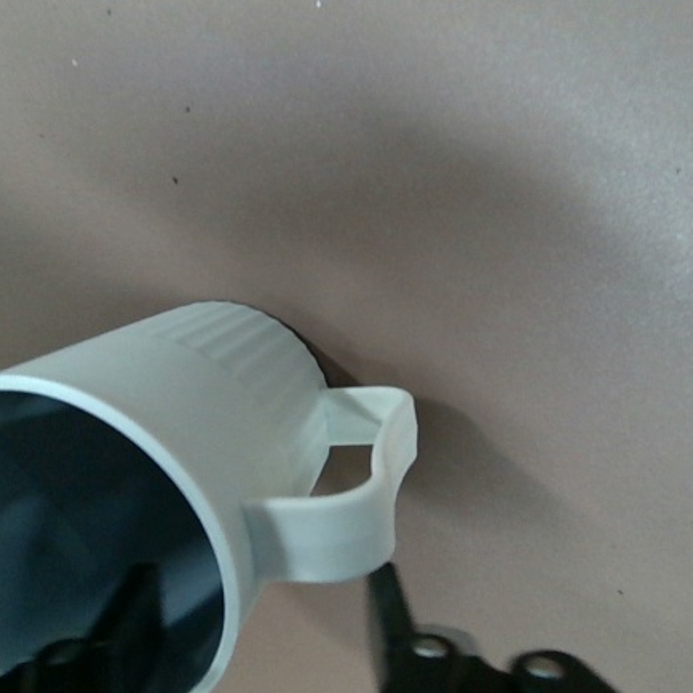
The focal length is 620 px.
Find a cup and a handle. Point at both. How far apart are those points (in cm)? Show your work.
Cup: at (166, 441), depth ≈ 11.1 cm
Handle: at (323, 538), depth ≈ 11.8 cm
Difference across the image ≈ 3.4 cm
Depth difference = 11.8 - 11.1 = 0.7 cm
Total distance = √(difference across the image² + depth difference²) = √(3.4² + 0.7²) = 3.5 cm
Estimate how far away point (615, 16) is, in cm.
15.0
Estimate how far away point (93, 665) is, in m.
0.113
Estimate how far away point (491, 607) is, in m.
0.201
